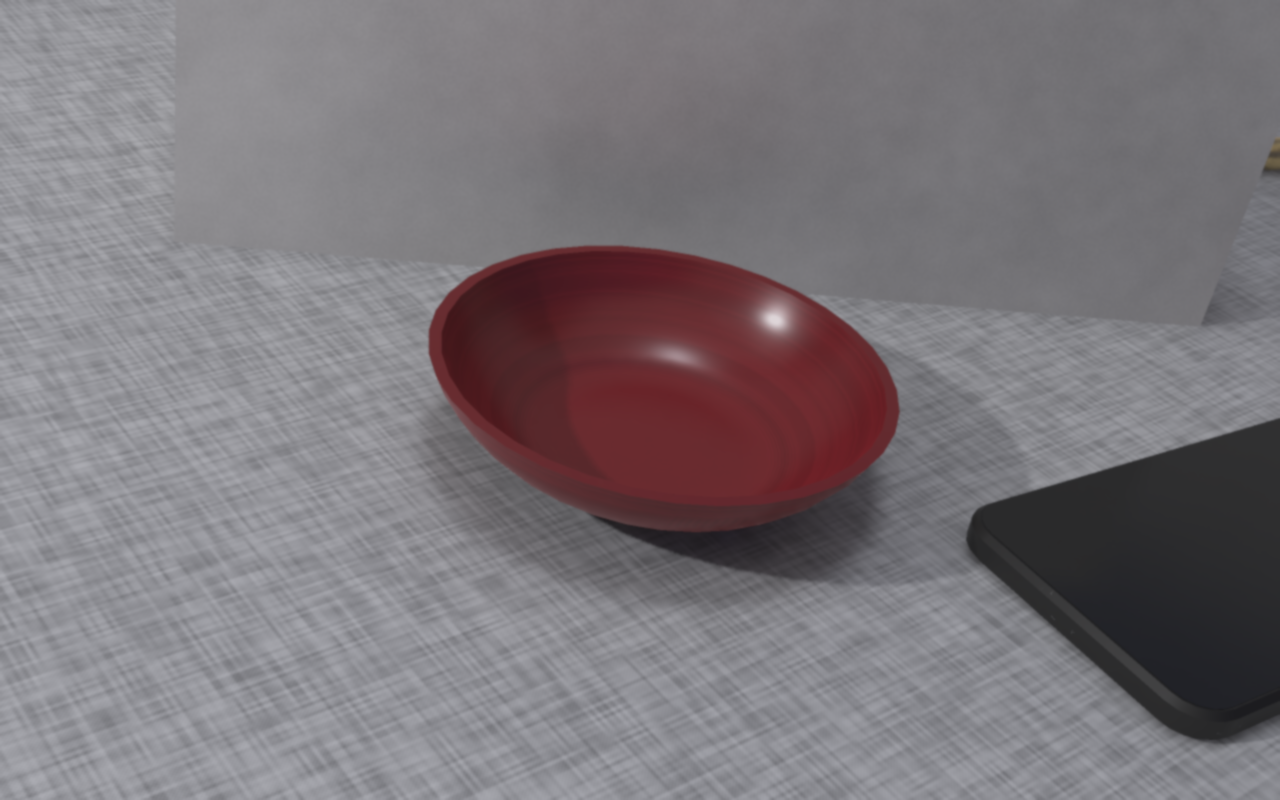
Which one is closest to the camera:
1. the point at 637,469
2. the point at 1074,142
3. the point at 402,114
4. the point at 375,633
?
the point at 375,633

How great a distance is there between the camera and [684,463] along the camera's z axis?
384 mm

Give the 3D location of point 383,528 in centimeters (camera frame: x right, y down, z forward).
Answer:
(-5.5, 2.8, 35.3)

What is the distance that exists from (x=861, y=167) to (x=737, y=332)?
6.8 centimetres

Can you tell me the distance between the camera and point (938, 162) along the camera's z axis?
0.454 metres

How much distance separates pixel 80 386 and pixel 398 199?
10.3 cm

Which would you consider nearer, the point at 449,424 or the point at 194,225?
the point at 449,424

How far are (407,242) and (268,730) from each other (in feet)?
0.597

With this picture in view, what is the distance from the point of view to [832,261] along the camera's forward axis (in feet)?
1.535

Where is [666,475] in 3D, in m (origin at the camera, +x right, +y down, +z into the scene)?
(0.006, 0.017, 0.379)

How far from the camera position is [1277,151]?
0.605 meters

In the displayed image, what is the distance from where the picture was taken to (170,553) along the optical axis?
1.100 feet

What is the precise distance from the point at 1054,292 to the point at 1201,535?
11.6cm

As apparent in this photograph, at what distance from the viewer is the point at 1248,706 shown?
337mm

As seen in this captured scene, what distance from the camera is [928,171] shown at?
1.494 feet

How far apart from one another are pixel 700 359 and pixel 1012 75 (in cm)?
11.7

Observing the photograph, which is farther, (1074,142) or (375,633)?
(1074,142)

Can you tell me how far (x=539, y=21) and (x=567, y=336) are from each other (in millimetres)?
81

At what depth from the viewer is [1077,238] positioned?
1.552ft

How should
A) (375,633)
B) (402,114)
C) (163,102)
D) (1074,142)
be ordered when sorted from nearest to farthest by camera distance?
1. (375,633)
2. (402,114)
3. (1074,142)
4. (163,102)

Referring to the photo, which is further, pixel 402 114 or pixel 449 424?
pixel 402 114

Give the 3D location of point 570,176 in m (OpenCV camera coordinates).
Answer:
(-0.019, -0.060, 0.443)

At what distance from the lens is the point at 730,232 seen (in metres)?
0.459
